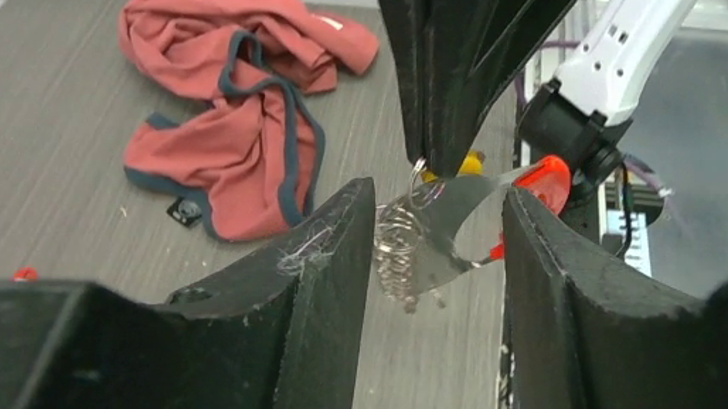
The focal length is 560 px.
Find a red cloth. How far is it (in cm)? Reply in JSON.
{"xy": [228, 160], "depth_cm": 56.9}
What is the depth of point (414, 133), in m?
0.17
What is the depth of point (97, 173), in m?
0.59
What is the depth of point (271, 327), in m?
0.06
